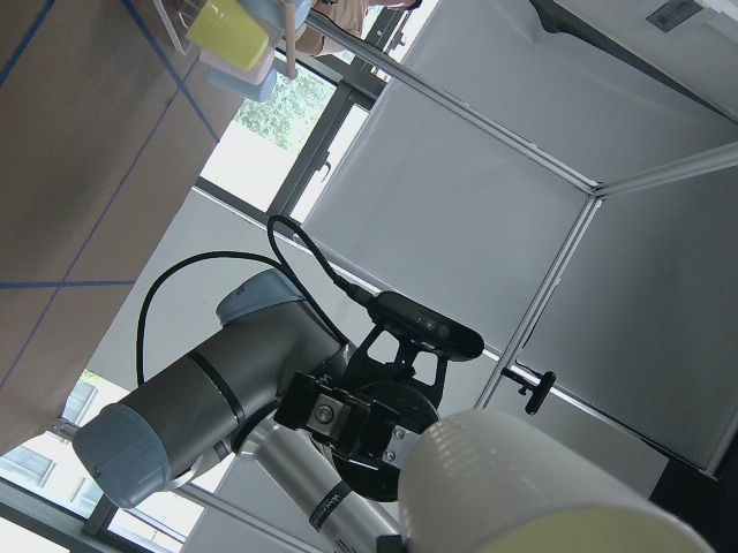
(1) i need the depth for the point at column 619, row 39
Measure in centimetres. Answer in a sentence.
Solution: From the viewpoint of this photo, the point at column 619, row 39 is 279.4cm away.
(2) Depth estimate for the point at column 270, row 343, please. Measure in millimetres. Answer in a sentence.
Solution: The range from the camera to the point at column 270, row 343 is 482mm.
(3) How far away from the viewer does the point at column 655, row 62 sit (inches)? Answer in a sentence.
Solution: The distance between the lens and the point at column 655, row 62 is 111.1in.
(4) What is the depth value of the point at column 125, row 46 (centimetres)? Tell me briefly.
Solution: The point at column 125, row 46 sits 69.2cm from the camera.
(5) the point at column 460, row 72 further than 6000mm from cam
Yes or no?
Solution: no
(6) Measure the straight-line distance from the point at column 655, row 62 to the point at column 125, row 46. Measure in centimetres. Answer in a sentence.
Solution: The actual distance between the point at column 655, row 62 and the point at column 125, row 46 is close to 293.1cm.
